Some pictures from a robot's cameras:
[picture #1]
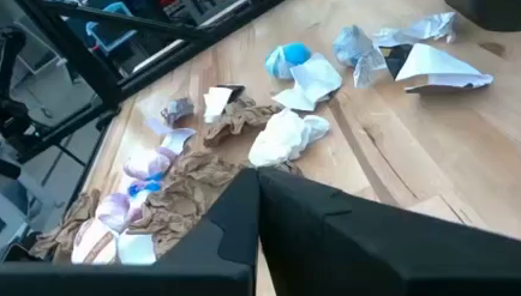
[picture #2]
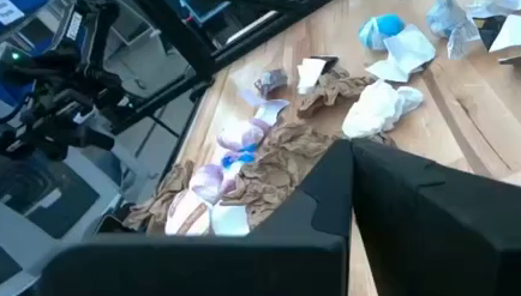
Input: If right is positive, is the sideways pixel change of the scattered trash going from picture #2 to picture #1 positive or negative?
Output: negative
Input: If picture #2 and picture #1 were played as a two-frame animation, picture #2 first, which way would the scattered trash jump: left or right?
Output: left
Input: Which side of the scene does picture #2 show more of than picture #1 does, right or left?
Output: left
